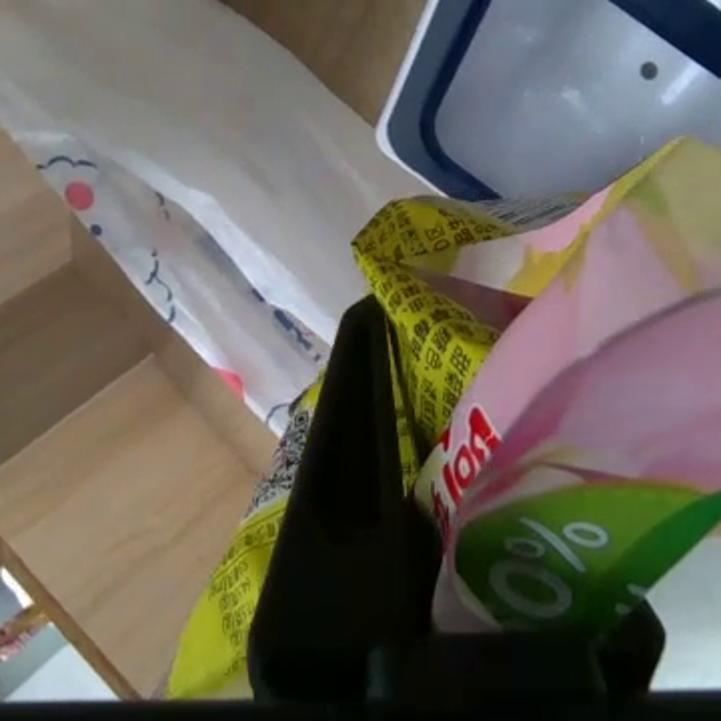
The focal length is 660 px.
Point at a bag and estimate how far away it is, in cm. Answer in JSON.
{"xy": [219, 171], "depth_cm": 26.8}
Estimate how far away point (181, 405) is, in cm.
75.9
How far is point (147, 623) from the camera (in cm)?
69.0
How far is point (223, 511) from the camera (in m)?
0.75
